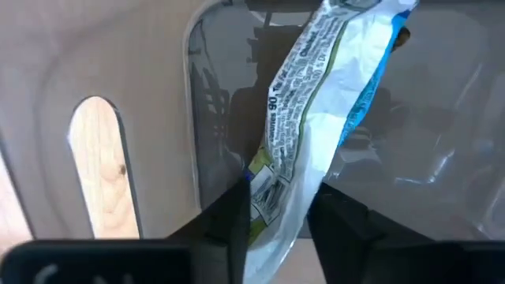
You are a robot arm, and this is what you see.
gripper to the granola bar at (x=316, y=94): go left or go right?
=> right
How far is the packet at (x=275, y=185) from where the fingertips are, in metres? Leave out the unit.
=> 0.011
